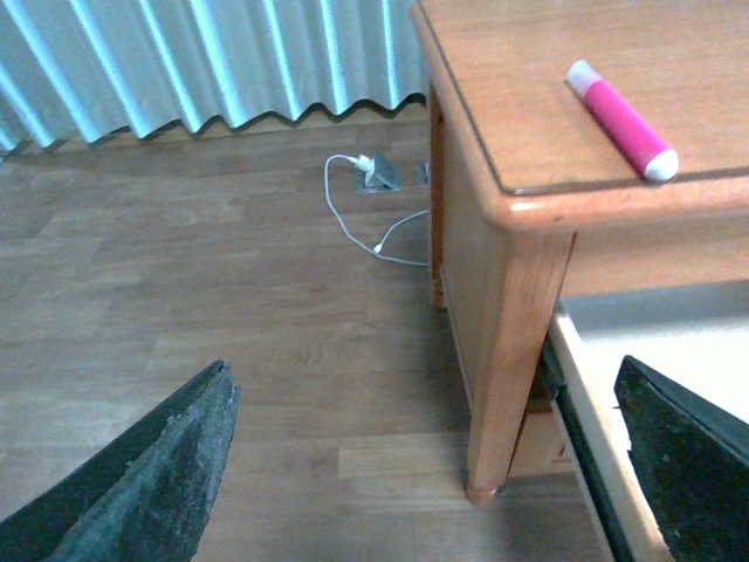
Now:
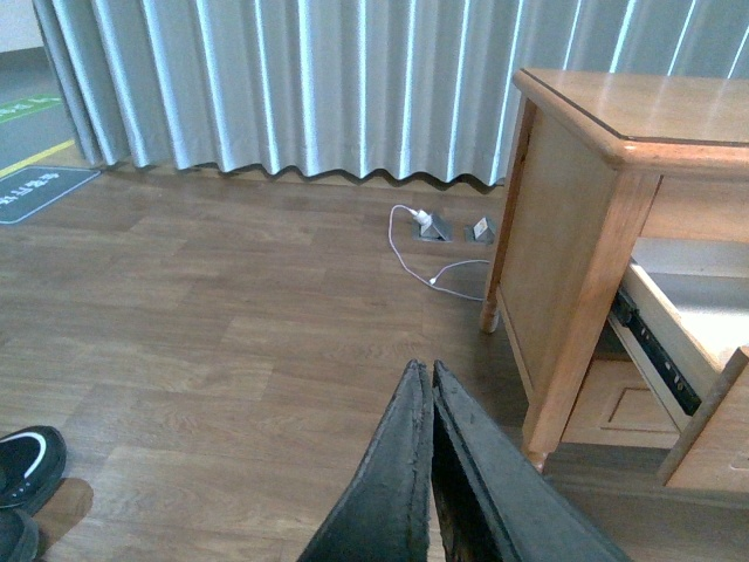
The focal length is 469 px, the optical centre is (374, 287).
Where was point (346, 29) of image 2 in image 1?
out of view
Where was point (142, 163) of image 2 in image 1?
[45, 142]
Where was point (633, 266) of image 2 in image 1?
[559, 318]
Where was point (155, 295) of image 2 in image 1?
[70, 319]
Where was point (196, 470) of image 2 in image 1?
hidden
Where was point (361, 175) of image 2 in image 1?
[293, 116]
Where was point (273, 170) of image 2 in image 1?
[193, 127]
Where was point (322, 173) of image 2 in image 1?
[251, 120]
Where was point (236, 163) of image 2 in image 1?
[151, 124]
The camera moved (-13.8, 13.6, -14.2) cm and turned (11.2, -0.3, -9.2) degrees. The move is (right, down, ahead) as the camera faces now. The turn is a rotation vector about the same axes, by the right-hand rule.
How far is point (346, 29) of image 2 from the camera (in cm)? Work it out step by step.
Same point in image 1: out of view, so can't triangulate
Depth ≈ 149.6 cm
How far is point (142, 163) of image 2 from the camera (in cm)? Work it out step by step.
Same point in image 1: (45, 142)
Lens distortion: small
With the camera's turn undone = (45, 142) rotated by (-11.2, 0.3, 9.2) degrees = (83, 191)
Disparity in x = 83 - 142 = -59 px
Pixels from centre = 83 - 374 = -291 px
Depth = (focal length × move right - pixels from centre × move ahead) / disparity = (469 × (-13.8) - (-291) × (-14.2)) / (-59) = (-6472.2 - 4132.2) / (-59) = -10604.4 / (-59) = 179.7 cm
